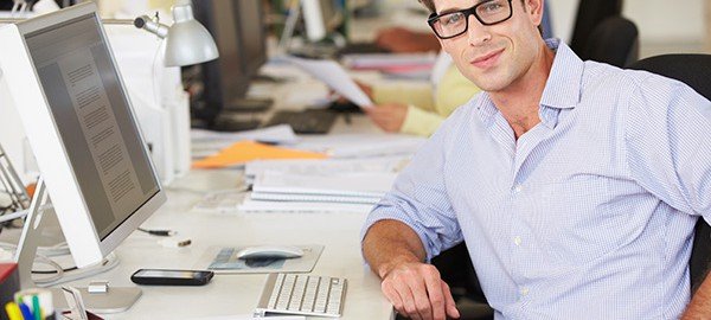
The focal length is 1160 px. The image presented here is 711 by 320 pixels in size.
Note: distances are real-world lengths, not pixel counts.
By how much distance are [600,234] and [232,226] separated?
0.77m

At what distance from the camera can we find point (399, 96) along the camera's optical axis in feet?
11.8

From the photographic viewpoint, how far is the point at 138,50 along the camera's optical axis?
2535 mm

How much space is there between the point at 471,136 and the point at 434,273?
0.90 ft

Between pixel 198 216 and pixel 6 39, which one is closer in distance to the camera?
pixel 6 39

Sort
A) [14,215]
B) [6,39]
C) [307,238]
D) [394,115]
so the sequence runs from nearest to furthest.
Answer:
[6,39]
[14,215]
[307,238]
[394,115]

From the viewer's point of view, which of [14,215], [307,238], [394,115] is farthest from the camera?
[394,115]

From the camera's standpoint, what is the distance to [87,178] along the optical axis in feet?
5.32

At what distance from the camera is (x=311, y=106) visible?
374 centimetres

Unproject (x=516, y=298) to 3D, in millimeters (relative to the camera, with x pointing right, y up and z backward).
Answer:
(258, -221, -1854)

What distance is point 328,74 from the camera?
3.36 m

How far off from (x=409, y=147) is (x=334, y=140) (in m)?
0.23

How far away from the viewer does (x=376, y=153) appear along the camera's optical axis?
109 inches

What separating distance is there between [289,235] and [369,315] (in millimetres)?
500

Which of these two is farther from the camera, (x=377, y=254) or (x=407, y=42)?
(x=407, y=42)

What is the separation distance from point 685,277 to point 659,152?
220 mm

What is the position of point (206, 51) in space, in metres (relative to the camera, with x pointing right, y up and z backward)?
(-0.26, 0.19, -2.04)

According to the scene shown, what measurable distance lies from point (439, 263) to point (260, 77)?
91.4 inches

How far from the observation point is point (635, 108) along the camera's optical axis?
5.50 feet

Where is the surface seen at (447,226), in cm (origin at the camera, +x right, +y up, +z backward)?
(16, -12, -203)

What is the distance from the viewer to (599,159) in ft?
5.62

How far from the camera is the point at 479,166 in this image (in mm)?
1901
